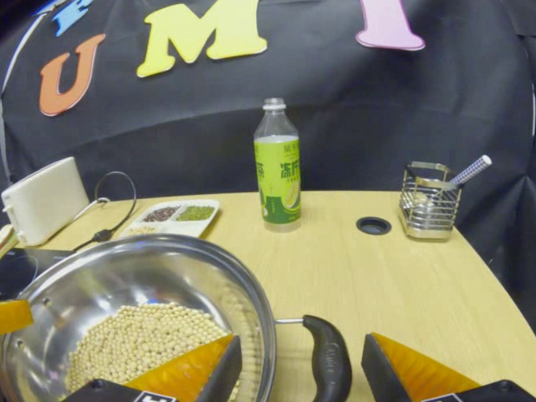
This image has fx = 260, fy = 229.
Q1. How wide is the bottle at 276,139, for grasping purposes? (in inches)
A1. Roughly 2.3 inches.

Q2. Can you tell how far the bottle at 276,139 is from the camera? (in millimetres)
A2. Roughly 320 millimetres.

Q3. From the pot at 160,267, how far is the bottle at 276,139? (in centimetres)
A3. Roughly 22.8 centimetres.

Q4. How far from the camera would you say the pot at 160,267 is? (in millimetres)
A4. Roughly 248 millimetres.

